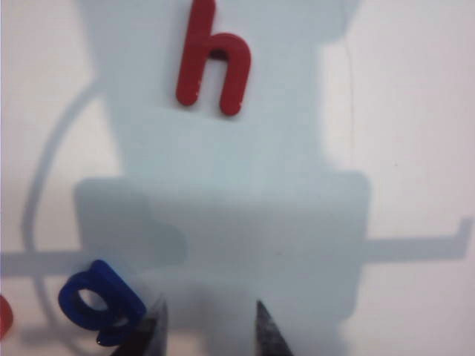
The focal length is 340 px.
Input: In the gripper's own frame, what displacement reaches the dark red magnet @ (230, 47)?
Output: Right by 0.005 meters, up by 0.062 meters and forward by 0.046 meters.
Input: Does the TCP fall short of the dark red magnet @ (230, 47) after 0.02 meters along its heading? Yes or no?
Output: Yes.
